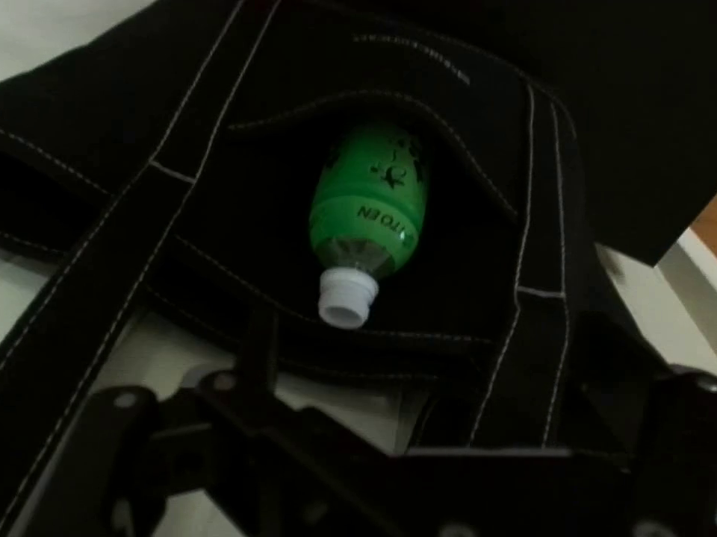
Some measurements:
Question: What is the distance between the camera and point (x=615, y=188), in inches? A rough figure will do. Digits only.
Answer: 25

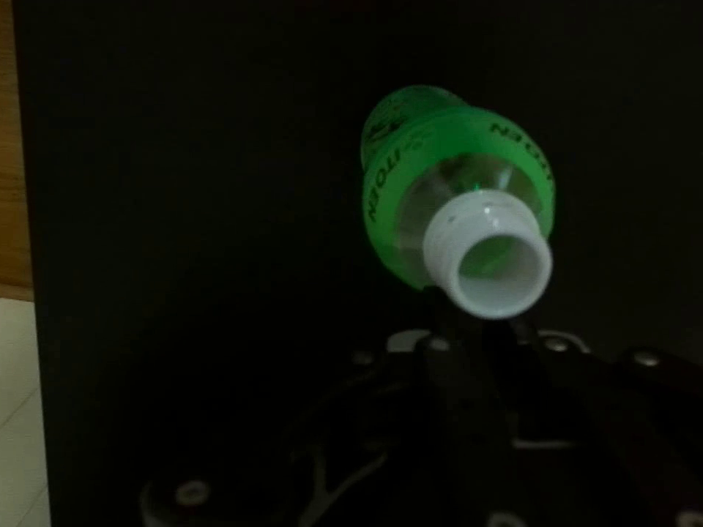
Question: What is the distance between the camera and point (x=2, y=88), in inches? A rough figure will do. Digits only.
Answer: 30

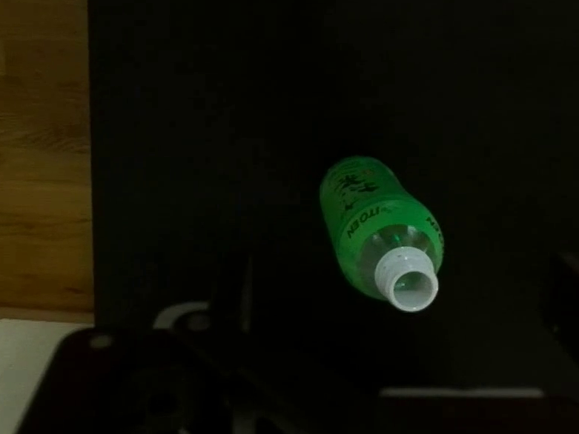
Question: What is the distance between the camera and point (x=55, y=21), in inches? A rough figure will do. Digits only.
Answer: 34

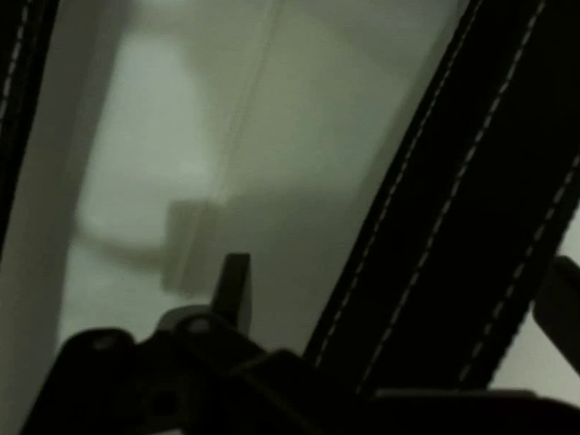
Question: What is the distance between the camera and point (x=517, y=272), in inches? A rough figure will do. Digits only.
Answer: 6

